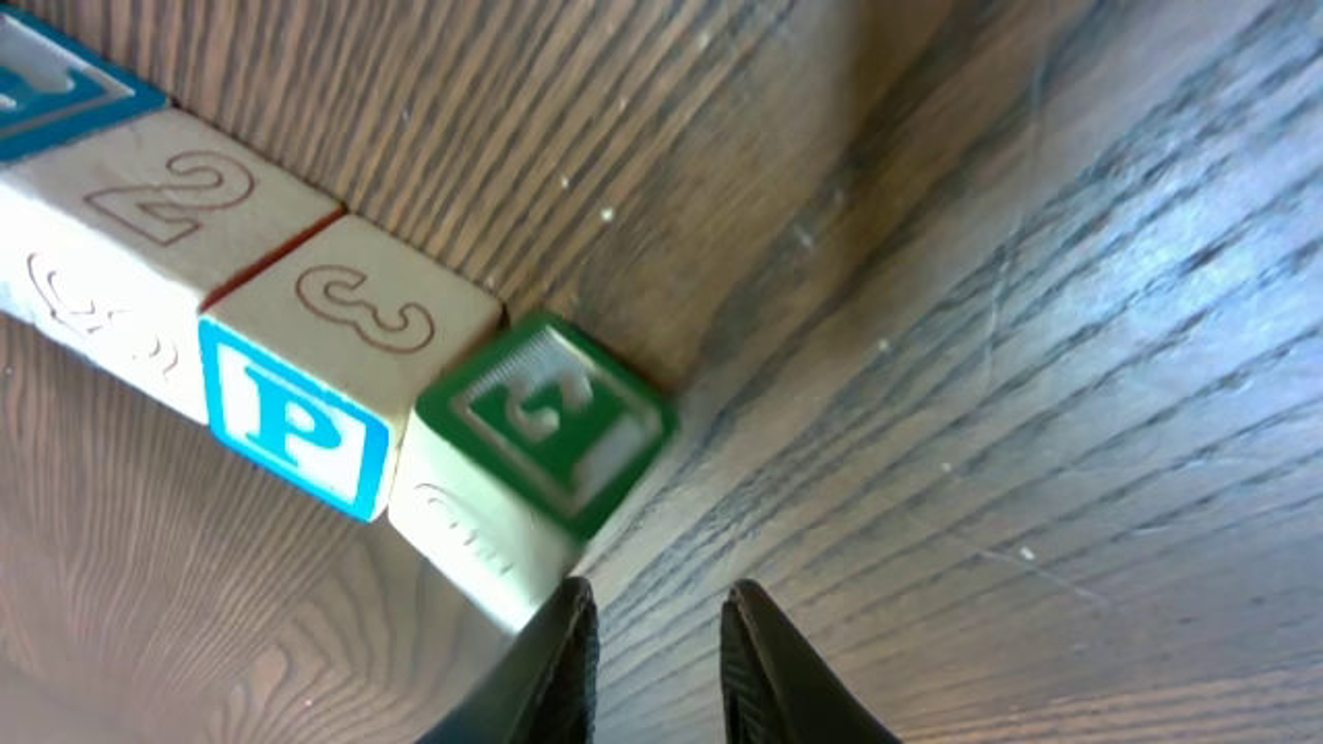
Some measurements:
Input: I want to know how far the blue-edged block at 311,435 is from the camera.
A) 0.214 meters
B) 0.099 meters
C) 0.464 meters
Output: B)
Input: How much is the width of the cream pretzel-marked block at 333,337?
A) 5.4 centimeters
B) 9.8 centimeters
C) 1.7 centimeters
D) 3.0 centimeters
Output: D)
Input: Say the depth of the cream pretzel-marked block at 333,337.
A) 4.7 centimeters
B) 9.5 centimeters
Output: B)
